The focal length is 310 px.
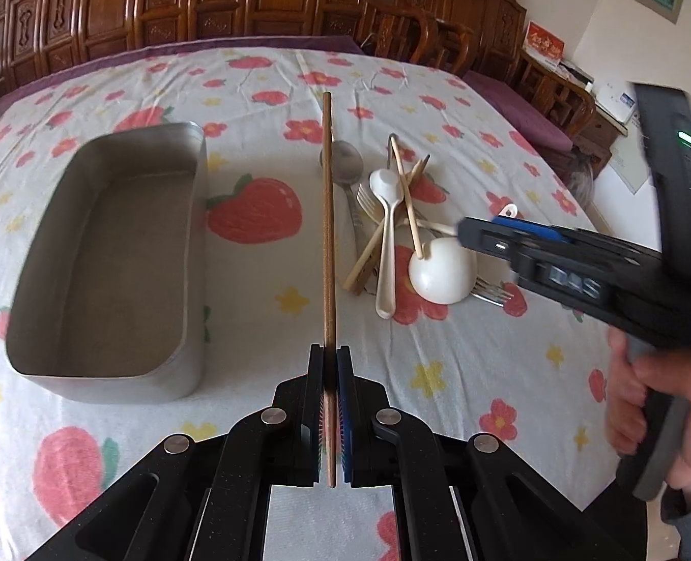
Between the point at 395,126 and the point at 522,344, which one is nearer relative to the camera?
the point at 522,344

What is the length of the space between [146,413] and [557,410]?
297mm

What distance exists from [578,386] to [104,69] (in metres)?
0.891

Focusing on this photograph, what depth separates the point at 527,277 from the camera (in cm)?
11.4

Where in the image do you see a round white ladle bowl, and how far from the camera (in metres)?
(440, 272), 0.223 metres

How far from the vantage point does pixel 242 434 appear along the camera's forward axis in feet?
0.224

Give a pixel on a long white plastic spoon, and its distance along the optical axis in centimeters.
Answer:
(388, 237), 24.3 centimeters

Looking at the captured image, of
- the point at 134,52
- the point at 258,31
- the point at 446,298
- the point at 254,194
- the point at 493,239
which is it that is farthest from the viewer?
the point at 258,31

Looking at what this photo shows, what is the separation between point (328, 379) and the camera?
0.110 m

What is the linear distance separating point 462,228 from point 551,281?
7.9 centimetres

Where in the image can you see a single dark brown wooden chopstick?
(328, 216)

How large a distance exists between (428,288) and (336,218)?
93mm

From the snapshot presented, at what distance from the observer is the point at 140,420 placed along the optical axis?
0.140 m

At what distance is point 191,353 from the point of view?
13.5 cm

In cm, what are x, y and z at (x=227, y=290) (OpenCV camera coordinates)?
(-7.9, 0.7, 19.9)

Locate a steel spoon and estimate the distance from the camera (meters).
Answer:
[344, 163], 0.277 meters

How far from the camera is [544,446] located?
180 millimetres

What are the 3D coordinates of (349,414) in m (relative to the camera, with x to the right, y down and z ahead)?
(0.001, 0.037, 0.082)

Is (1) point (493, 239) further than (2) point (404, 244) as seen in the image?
No

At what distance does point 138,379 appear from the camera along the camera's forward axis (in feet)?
0.357

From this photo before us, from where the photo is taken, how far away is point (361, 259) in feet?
0.754
